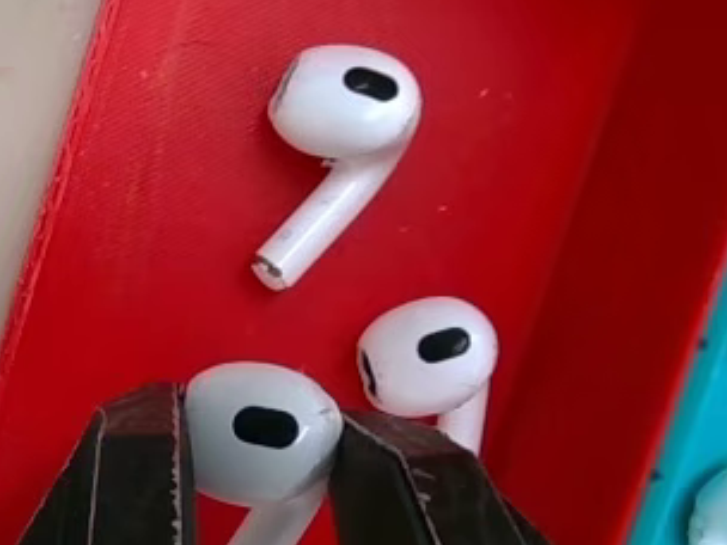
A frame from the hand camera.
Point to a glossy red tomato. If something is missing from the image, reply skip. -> skip
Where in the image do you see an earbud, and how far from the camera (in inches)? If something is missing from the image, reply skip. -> (259, 436), 3.6 in
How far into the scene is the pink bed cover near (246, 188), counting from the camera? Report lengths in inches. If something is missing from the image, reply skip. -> skip
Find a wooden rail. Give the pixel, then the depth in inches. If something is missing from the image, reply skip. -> skip
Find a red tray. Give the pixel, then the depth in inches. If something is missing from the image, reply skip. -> (156, 84), 4.7 in
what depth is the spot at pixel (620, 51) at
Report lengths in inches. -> 5.6 in
